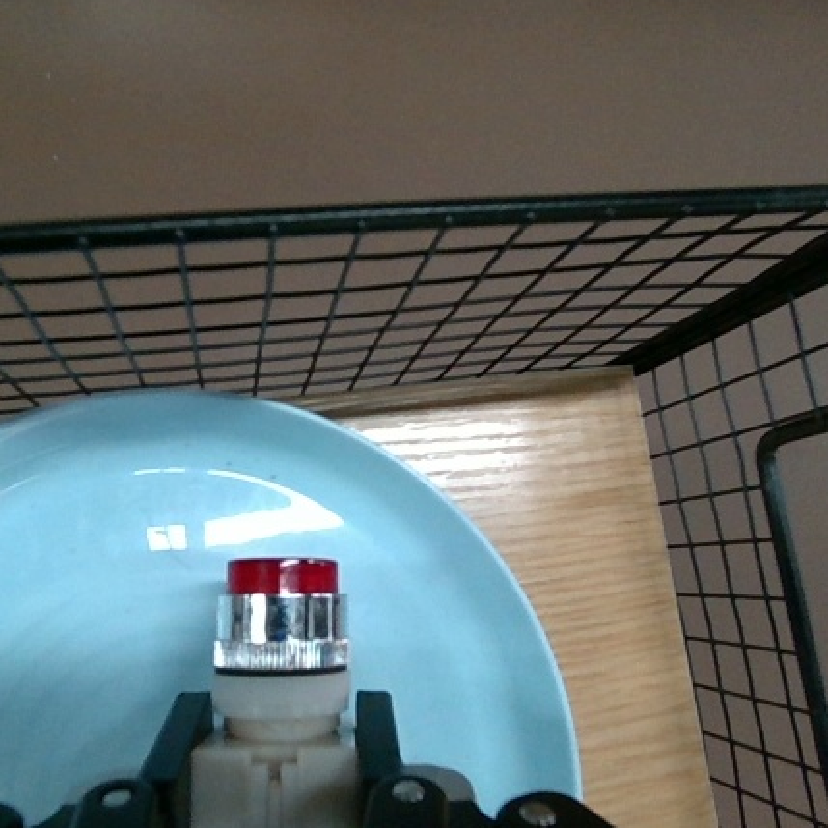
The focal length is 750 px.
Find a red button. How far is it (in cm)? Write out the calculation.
Position in the image: (249, 576)
Endpoints: (228, 576), (336, 576)
Apparent size = 336 - 228 = 108 px
Actual size ≈ 2.2 cm
Distance from the camera = focal length · actual size / apparent size = 750 · 2.2 / 108 = 15.3 cm
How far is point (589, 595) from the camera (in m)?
0.24
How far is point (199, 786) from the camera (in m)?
0.13
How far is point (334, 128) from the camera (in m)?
0.38
